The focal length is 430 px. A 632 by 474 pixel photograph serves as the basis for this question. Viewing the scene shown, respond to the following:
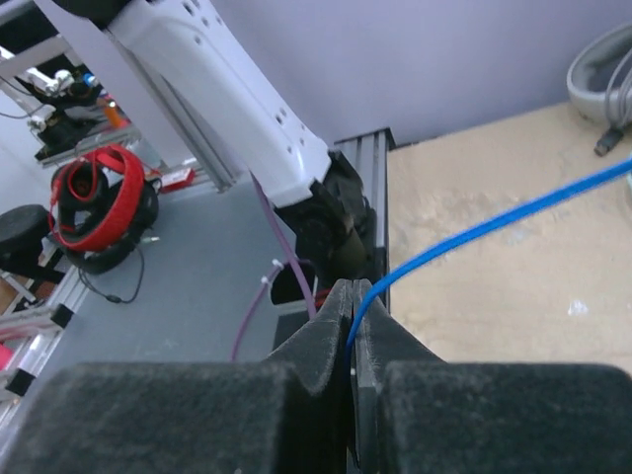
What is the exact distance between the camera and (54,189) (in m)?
0.746

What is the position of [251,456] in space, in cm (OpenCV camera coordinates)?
(-0.5, 1.6, 3.1)

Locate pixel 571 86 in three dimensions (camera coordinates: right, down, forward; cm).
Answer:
(33.1, -19.6, 52.7)

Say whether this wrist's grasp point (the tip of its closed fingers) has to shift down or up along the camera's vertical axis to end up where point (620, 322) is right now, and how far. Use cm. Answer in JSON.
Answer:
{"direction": "down", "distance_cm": 5.7}

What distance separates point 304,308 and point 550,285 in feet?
0.878

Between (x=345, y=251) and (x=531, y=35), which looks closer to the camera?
(x=345, y=251)

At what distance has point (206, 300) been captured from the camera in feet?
1.940

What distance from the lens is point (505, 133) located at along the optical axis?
1.913 ft

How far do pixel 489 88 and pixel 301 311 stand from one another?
1.430 ft

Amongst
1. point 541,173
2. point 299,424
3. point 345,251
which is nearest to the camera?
point 299,424

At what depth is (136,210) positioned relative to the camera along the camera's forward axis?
2.452ft

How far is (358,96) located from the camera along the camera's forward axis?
674 mm

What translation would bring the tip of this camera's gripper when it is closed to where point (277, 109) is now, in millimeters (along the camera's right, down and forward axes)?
(-46, -130, 234)

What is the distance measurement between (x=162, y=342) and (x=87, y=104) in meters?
1.166

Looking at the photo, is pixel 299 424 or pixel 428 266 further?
pixel 428 266

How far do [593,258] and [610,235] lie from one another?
0.112 ft

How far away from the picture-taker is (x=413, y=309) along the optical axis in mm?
449

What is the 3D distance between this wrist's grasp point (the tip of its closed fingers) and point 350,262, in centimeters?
32.6

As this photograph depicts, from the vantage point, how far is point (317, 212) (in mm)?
409

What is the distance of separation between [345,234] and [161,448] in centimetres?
40.6

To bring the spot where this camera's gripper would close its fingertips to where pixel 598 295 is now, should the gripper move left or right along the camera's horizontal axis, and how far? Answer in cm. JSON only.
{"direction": "right", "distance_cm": 24.8}

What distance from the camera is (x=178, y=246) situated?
0.714m

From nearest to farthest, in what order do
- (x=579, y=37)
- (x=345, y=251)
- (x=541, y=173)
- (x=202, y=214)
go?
(x=345, y=251), (x=541, y=173), (x=579, y=37), (x=202, y=214)

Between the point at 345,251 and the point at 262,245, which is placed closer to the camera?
the point at 345,251

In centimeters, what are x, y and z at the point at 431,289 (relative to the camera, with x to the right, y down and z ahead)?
(12.6, 5.8, 45.8)

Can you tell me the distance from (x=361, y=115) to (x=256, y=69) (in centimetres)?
35.2

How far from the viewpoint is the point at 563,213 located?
44.8cm
